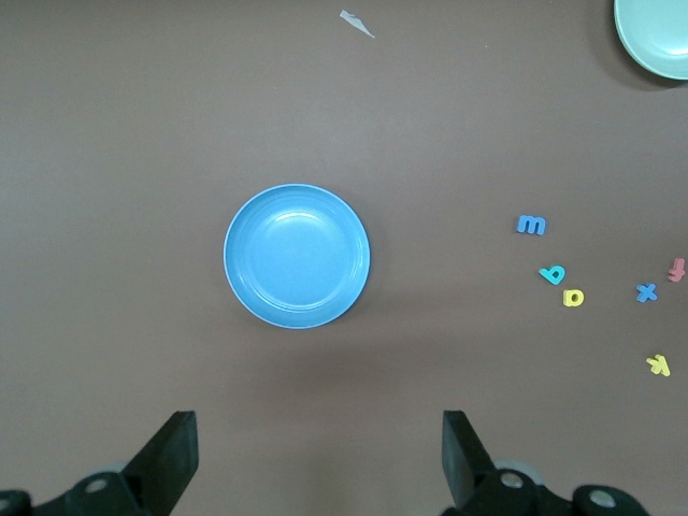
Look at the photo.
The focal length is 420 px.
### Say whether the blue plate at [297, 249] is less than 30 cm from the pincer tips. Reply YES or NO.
NO.

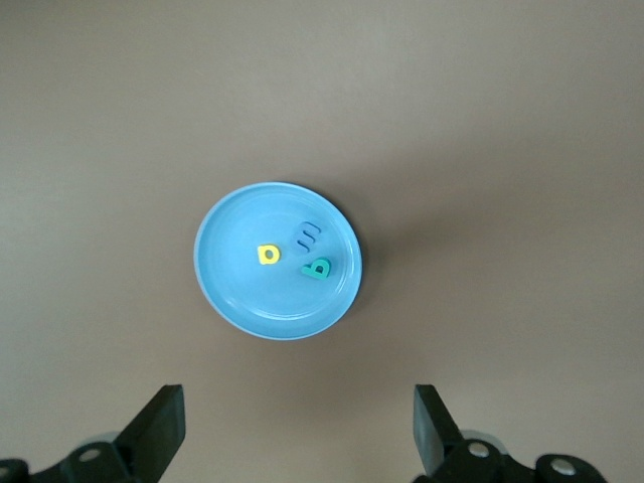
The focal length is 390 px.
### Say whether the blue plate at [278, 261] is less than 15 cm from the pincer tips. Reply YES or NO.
NO.

